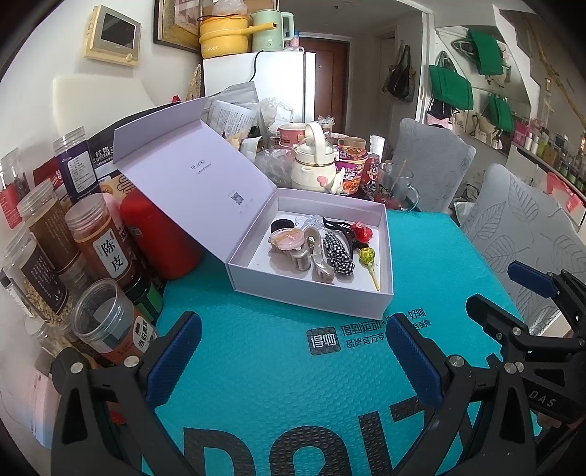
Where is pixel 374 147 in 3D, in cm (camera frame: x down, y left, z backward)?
(-32.5, -26.5, -63.8)

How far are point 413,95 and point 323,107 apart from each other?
218.0 cm

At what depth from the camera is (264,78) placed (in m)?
0.775

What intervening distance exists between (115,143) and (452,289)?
0.561 meters

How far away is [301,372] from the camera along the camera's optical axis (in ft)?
0.770

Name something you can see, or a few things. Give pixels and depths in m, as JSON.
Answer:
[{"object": "red bottle", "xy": [161, 234], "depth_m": 0.282}, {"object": "lavender box", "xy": [311, 293], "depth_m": 0.283}, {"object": "teal mat", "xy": [278, 381], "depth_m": 0.226}]

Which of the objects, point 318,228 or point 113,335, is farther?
point 318,228

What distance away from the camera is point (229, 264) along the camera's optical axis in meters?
0.290

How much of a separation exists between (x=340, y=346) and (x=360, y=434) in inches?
4.64

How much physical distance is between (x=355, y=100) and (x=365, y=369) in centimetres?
381.3

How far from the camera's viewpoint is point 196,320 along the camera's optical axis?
0.332 feet

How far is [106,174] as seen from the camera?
26.5 centimetres

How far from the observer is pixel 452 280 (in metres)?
0.330

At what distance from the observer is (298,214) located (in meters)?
0.465

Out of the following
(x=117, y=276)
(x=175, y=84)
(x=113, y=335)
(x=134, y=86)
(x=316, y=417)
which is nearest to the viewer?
(x=113, y=335)

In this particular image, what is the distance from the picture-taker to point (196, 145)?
33.7cm

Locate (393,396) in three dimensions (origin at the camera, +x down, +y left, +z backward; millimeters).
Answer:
(174, -119, -201)

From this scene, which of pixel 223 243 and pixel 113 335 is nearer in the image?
pixel 113 335
